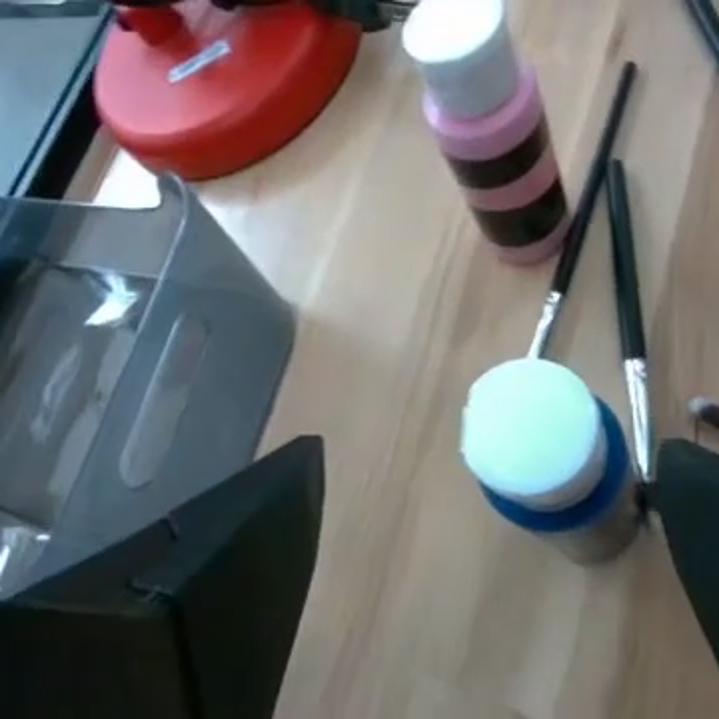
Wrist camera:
Input: A puck slides from the blue bottle located at x=546, y=454 horizontally toward the right border of the image. Will it go over the image's central vertical line?
Output: no
Input: After mirroring the image top-to-bottom, is the blue bottle located at x=546, y=454 on the left or right side?
Output: right
